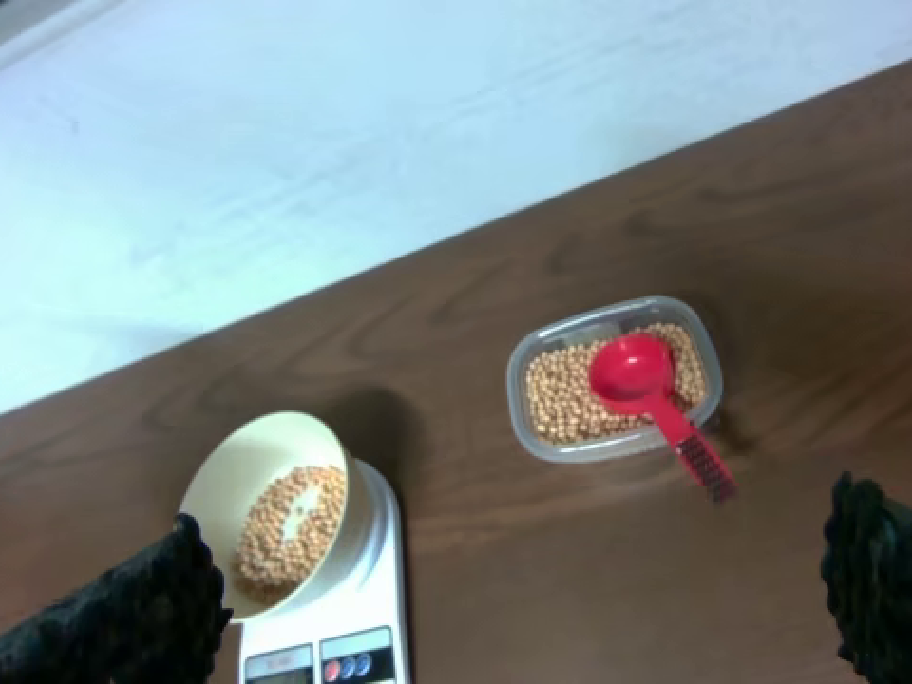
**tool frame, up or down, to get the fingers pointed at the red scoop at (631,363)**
down

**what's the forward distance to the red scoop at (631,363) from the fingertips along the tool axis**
about 0.362 m

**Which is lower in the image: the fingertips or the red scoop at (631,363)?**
the fingertips

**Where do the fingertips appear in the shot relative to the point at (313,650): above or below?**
above

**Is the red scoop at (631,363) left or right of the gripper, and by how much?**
0.100 m right

